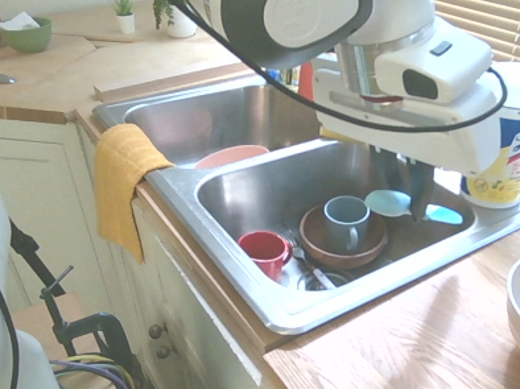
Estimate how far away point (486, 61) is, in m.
0.406
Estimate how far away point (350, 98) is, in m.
0.511
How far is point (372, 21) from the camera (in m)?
0.396
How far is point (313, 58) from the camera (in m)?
0.383
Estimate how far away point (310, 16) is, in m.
0.356
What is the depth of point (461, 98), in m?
0.410
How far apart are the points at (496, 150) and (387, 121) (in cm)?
10.3
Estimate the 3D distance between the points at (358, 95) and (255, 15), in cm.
17.6
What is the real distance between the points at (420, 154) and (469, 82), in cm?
9.6
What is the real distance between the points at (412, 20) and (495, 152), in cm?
12.8
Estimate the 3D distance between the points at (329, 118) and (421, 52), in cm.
15.8
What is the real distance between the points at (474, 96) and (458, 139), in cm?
3.7
